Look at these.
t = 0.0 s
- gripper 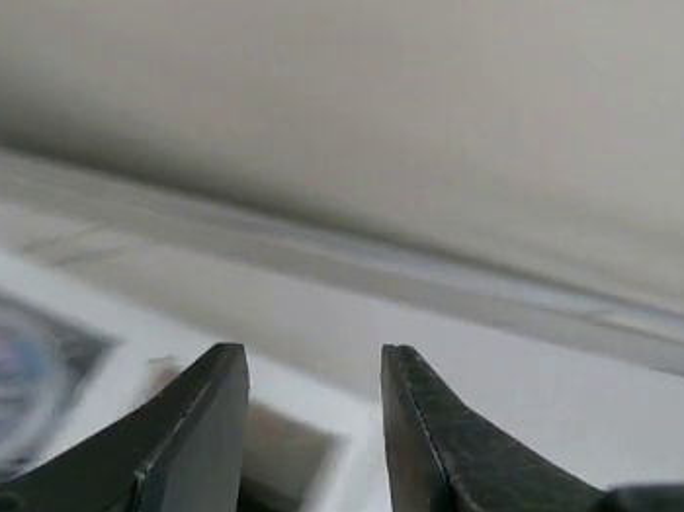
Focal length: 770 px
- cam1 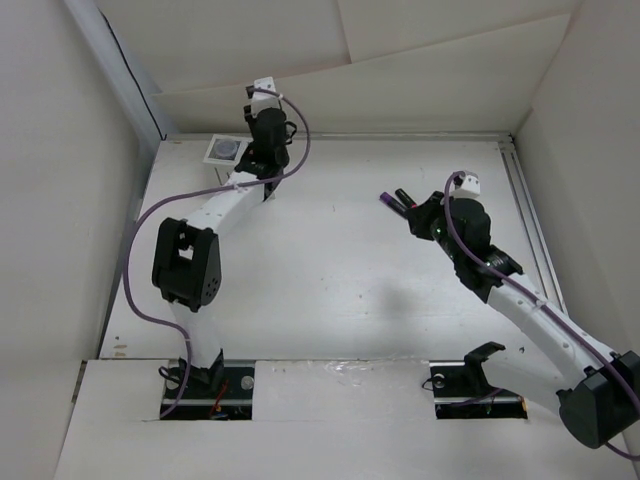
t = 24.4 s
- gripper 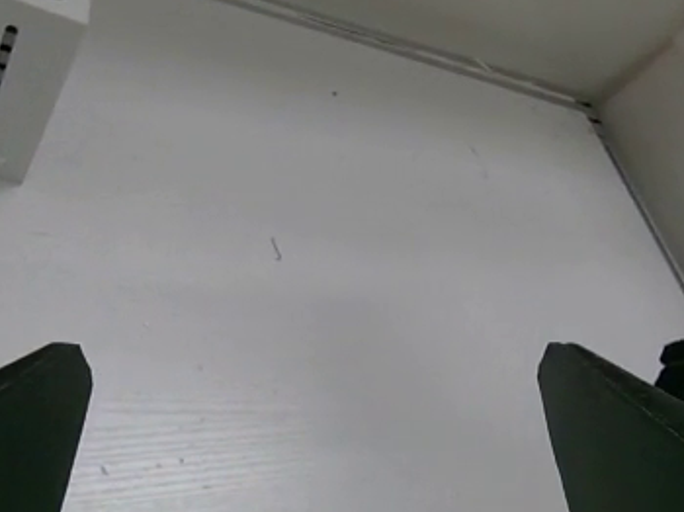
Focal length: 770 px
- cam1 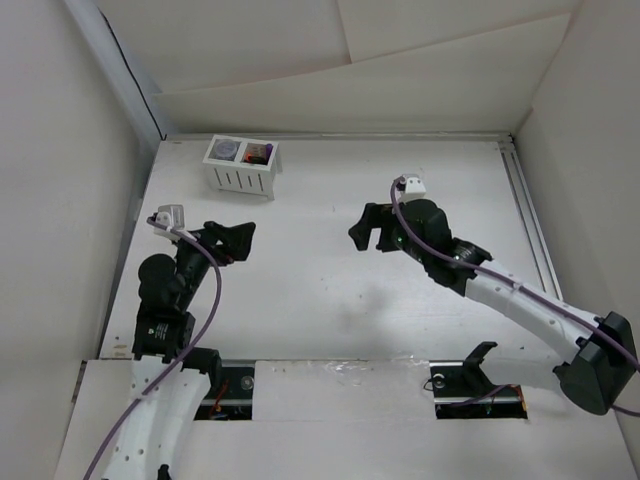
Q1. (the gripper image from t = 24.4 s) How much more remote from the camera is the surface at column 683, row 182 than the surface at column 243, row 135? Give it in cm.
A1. Around 34.9 cm deeper.

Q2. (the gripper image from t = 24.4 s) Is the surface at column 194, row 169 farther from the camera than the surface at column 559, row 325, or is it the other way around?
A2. The surface at column 559, row 325, I'd say.

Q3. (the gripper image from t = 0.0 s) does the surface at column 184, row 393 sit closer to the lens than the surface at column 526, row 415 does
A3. yep

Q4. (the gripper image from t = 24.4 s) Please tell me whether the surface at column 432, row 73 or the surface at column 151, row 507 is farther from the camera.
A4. The surface at column 432, row 73 is the farther one.

